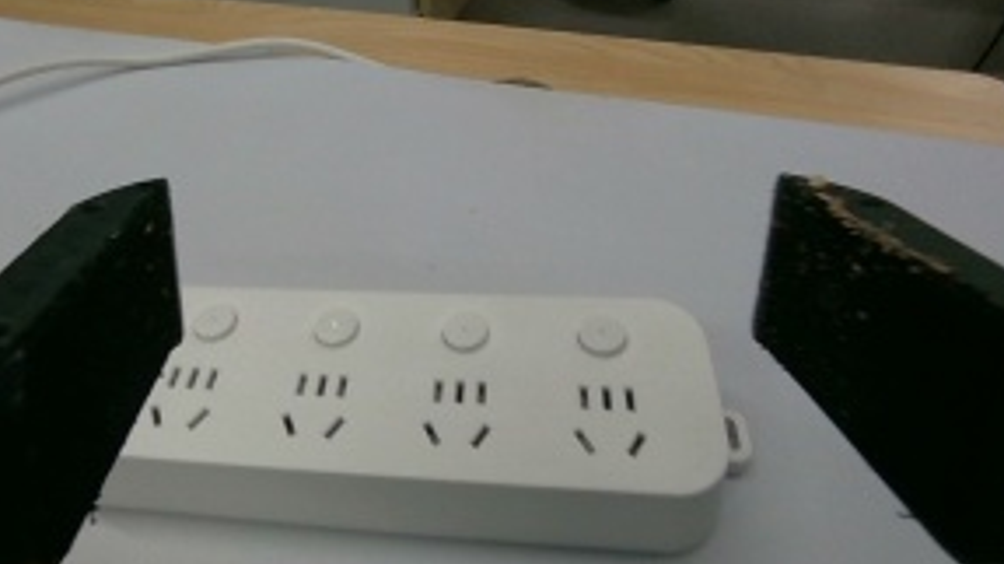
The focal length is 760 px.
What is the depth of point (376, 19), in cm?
52.8
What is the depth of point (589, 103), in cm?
39.8
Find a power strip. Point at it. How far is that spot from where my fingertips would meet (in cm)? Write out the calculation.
Where the fingertips would meet: pixel (457, 219), depth: about 11.2 cm
Power strip: pixel (442, 415), depth: about 22.0 cm
Forward = object depth - fingertip depth = 22.0 - 11.2 = 10.8 cm
Right of the fingertips: about 0.4 cm
Down from the fingertips: about 6.3 cm
Straight-line distance = sqrt(forward^2 + right^2 + down^2) = sqrt(10.8^2 + 0.4^2 + 6.3^2) = 12.5 cm
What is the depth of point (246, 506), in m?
0.224
